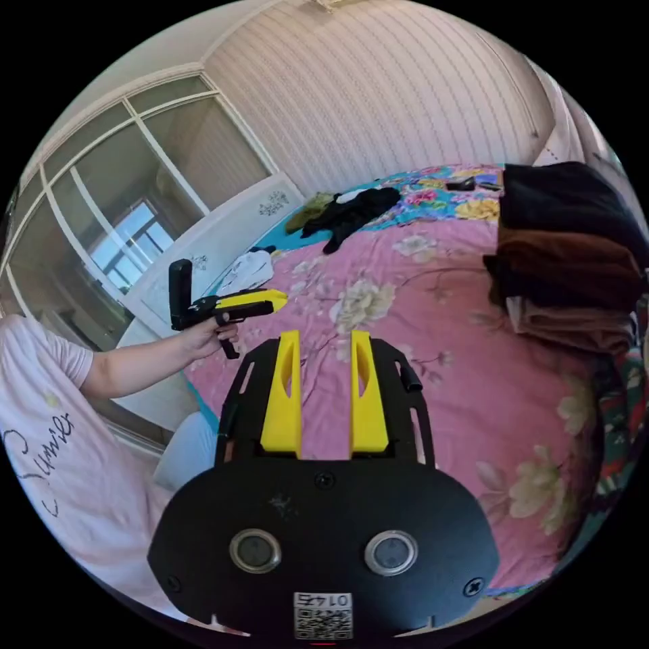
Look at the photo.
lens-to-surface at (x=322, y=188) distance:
163.2cm
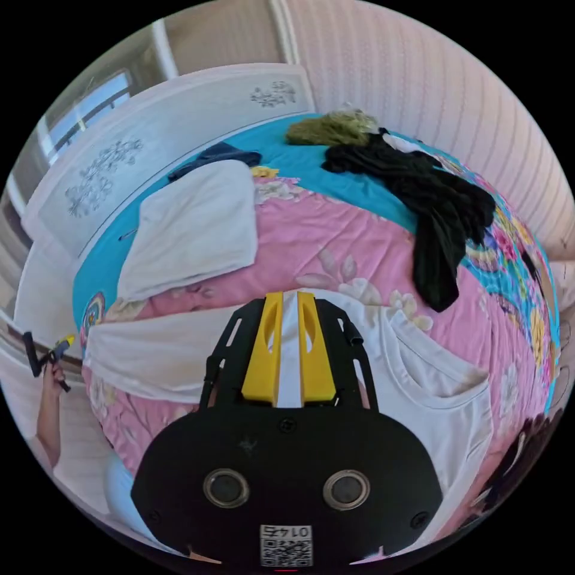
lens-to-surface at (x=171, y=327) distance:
25.8cm
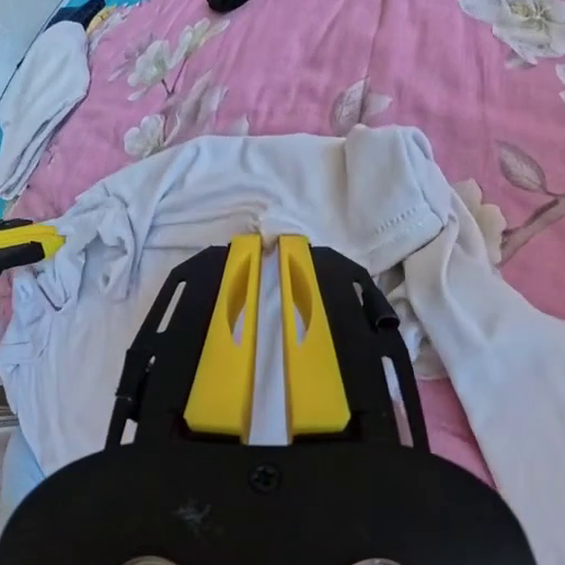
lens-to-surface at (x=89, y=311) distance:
31.2cm
